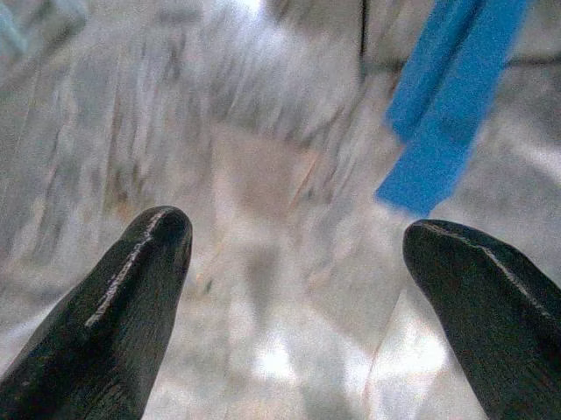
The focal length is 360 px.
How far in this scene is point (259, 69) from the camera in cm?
108.1

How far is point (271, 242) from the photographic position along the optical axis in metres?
0.828

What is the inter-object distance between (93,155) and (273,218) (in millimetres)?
571

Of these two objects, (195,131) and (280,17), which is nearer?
(195,131)

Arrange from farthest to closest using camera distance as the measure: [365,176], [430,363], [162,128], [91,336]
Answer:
[162,128] > [365,176] > [430,363] > [91,336]

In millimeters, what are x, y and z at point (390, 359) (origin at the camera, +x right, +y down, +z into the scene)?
(204, 286, 693)

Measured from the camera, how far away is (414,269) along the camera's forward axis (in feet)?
0.329

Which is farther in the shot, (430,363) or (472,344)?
(430,363)

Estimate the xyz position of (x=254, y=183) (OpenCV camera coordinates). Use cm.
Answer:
(-7.8, -7.3, 90.1)

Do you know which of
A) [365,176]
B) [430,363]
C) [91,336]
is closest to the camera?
[91,336]

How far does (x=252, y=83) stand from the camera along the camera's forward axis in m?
1.057

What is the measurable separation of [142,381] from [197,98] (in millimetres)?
1083

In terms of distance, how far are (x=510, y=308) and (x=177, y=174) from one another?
37.14 inches

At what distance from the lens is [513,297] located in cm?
6.4

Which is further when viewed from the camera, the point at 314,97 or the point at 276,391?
the point at 314,97

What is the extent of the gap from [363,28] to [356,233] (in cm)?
51.9

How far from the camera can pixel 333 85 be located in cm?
101.0

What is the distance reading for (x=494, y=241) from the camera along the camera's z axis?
77mm

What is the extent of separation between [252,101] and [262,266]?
49.8cm

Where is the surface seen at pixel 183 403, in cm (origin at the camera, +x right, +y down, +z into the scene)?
(-20.1, 37.9, 70.3)

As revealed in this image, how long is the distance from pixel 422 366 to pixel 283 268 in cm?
33.6

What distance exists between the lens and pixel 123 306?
0.199ft

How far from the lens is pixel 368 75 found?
1008 millimetres
